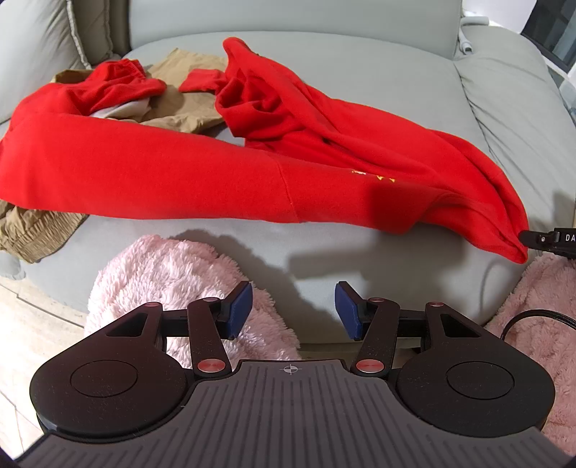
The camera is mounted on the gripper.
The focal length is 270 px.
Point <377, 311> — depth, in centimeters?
9.6cm
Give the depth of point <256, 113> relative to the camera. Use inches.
11.0in
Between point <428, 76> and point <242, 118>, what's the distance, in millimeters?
428mm
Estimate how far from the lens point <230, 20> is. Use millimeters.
505mm
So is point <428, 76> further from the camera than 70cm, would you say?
No
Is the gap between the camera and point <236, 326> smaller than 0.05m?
No
